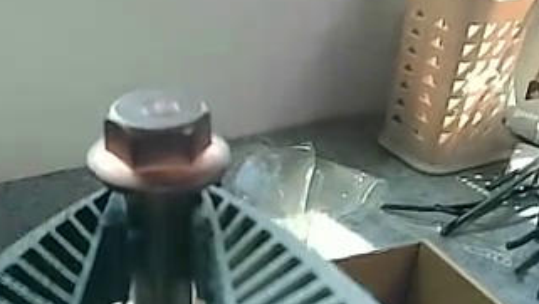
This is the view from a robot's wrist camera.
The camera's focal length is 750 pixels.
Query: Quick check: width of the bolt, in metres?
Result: About 0.015 metres, judging by the image.
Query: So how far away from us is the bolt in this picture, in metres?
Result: Estimated at 0.106 metres.
